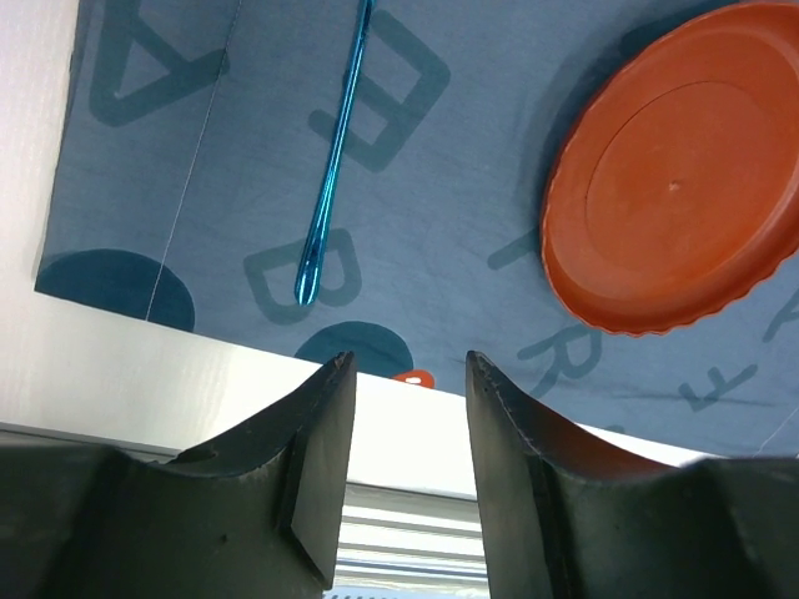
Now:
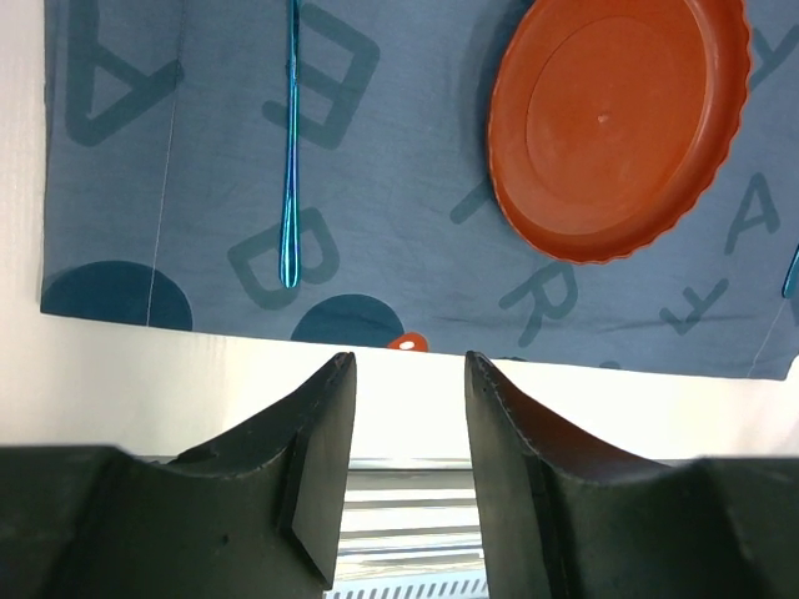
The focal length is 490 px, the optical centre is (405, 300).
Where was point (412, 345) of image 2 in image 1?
[419, 380]
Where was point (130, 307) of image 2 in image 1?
[130, 299]
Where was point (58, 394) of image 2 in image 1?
[42, 372]
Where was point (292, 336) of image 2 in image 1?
[297, 353]
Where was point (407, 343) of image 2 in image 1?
[414, 379]
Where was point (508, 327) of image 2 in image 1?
[521, 378]
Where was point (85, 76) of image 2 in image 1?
[118, 51]
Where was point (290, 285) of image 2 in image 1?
[303, 302]
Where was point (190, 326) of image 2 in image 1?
[191, 327]
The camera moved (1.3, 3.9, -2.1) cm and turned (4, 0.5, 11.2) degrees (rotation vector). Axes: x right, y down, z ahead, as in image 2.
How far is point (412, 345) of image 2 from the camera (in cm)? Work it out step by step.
Same point in image 1: (419, 380)
Lens distortion: small
Corrected for the turn = (419, 380) rotated by (-4, -0.5, -11.2) degrees = (434, 411)
Shift in y = 411 − 345 = 66 px
Pixels from centre = 411 − 300 = 111 px
Depth = (focal length × move down − pixels from centre × move ahead) ÷ shift = (490 × 3.9 − 111 × (-2.1)) ÷ 66 = (1911 − (-233.1)) ÷ 66 = 2144.1 ÷ 66 = 32.5 cm
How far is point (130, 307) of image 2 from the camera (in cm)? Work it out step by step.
Same point in image 1: (130, 299)
Lens distortion: small
Corrected for the turn = (130, 299) rotated by (-4, -0.5, -11.2) degrees = (131, 388)
Shift in y = 388 − 307 = 81 px
Pixels from centre = 388 − 300 = 88 px
Depth = (focal length × move down − pixels from centre × move ahead) ÷ shift = (490 × 3.9 − 88 × (-2.1)) ÷ 81 = (1911 − (-184.8)) ÷ 81 = 2095.8 ÷ 81 = 25.9 cm
